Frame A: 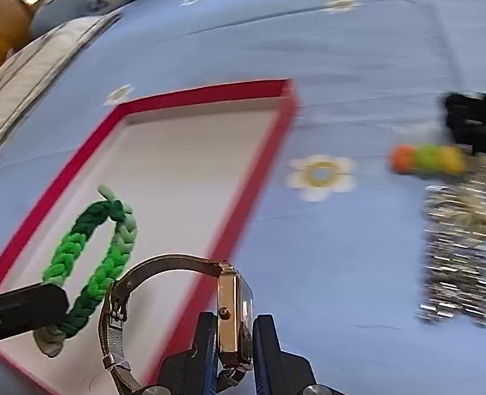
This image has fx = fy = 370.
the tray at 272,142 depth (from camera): 26.5 centimeters
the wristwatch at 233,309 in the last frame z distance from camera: 11.4 centimeters
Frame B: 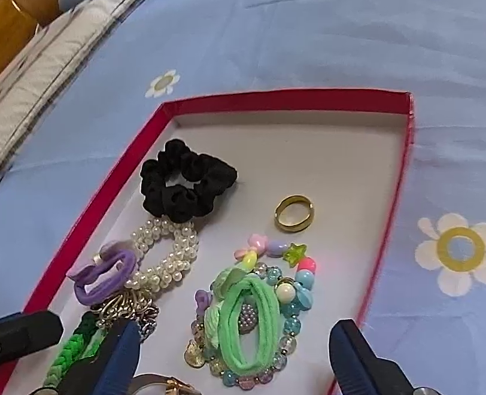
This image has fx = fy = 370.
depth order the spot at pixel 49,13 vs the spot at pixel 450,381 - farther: the spot at pixel 49,13
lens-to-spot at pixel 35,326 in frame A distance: 14.3 centimeters
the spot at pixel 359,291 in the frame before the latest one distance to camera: 18.2 centimeters
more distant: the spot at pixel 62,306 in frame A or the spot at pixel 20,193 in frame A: the spot at pixel 20,193 in frame A
